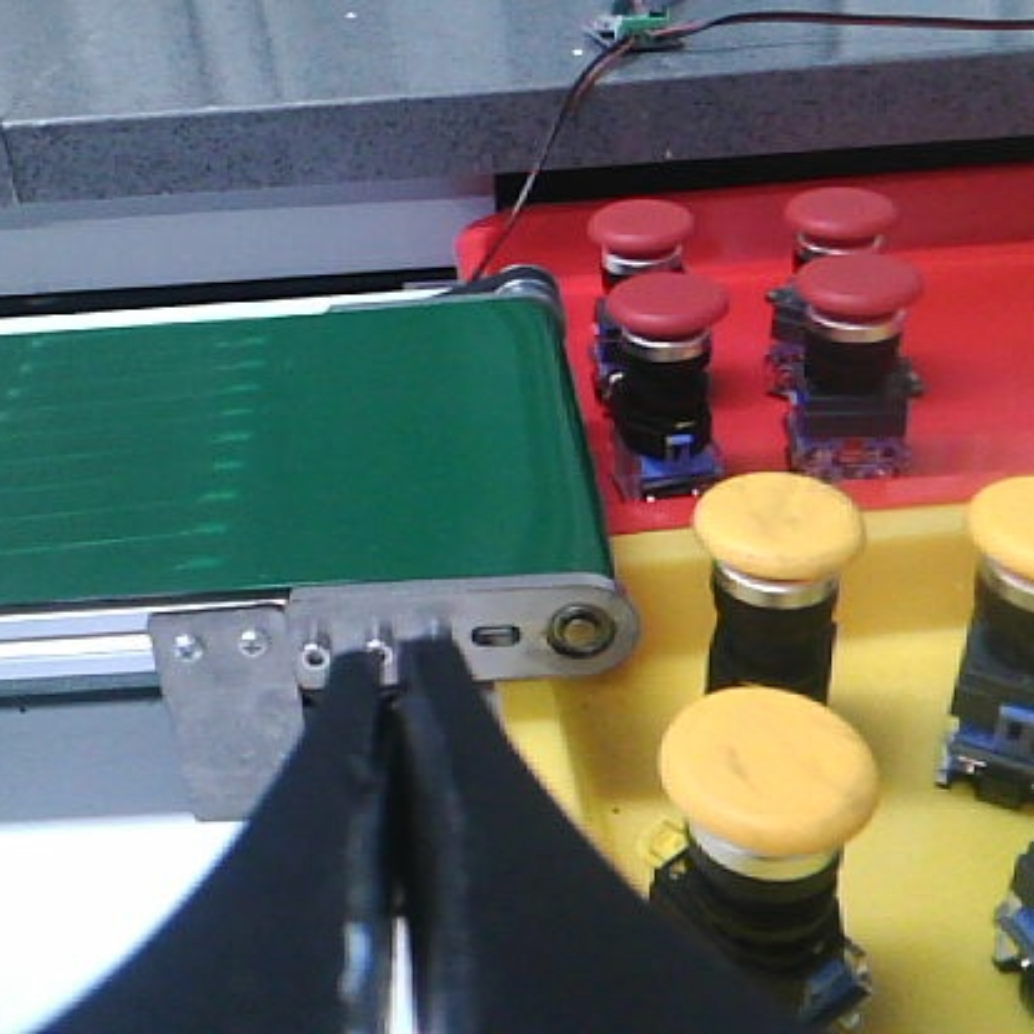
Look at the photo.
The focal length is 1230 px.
Is it false that the red dome-capped button at (660,308) is closer to the camera than the yellow mushroom-capped button at (760,770)?
yes
Pushing it away from the image centre, which direction does the yellow tray at (927,872) go: left or right?
right
Leaving out the nearer of the red dome-capped button at (660,308) and the yellow mushroom-capped button at (760,770) to the camera, is the yellow mushroom-capped button at (760,770) the one left?
no
